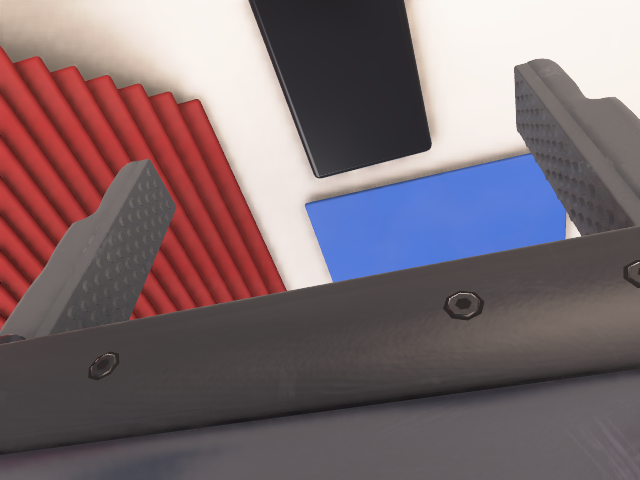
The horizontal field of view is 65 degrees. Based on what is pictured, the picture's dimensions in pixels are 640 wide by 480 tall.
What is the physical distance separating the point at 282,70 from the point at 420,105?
0.072 metres

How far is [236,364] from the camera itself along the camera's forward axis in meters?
0.064

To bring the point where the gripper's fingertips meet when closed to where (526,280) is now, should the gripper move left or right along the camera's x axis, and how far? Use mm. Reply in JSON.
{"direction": "right", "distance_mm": 23}

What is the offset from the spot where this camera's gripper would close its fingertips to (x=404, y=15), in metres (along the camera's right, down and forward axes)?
(0.036, -0.073, 0.074)

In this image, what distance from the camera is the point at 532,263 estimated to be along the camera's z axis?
63mm

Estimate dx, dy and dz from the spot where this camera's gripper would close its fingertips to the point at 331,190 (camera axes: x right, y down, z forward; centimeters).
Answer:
(0.5, 0.0, 14.4)

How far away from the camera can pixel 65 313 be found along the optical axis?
0.108m

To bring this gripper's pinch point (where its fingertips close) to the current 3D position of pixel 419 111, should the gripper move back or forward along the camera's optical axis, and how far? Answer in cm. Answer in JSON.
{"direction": "forward", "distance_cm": 10.3}

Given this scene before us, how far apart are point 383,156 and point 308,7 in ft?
0.282

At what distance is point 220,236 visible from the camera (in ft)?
1.001

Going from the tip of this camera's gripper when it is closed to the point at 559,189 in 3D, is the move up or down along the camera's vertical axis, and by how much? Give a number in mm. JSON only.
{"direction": "down", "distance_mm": 18}

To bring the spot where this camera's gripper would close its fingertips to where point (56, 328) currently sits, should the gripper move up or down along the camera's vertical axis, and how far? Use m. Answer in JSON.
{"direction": "down", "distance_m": 0.048}

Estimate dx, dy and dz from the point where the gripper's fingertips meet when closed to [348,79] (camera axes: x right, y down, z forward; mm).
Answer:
(12, -50, 93)

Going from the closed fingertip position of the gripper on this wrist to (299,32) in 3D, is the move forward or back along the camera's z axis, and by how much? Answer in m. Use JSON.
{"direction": "forward", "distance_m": 0.079}

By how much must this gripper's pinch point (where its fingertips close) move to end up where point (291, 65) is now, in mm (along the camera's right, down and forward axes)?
(-16, -55, 89)

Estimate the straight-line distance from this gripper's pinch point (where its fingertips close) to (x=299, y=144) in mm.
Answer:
128

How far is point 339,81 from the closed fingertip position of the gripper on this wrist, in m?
0.106

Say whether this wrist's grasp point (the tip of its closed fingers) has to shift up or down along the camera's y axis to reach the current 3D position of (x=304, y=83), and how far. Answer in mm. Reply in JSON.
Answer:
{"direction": "up", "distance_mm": 48}

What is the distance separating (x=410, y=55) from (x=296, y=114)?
63 mm

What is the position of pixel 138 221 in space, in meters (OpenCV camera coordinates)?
(-0.053, -0.005, 0.144)
